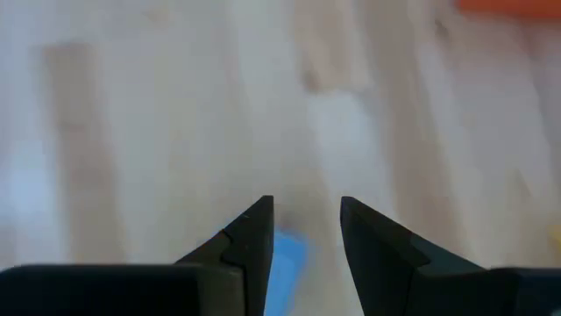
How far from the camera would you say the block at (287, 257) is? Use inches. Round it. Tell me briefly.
The range from the camera to the block at (287, 257) is 6 inches.
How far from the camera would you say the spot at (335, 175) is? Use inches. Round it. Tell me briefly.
The range from the camera to the spot at (335, 175) is 7 inches.
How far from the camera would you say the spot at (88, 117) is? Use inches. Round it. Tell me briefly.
The range from the camera to the spot at (88, 117) is 8 inches.
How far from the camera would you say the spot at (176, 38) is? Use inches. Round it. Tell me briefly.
The range from the camera to the spot at (176, 38) is 8 inches.
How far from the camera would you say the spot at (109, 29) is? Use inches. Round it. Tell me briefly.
The range from the camera to the spot at (109, 29) is 8 inches.
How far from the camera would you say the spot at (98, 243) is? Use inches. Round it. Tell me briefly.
The range from the camera to the spot at (98, 243) is 7 inches.
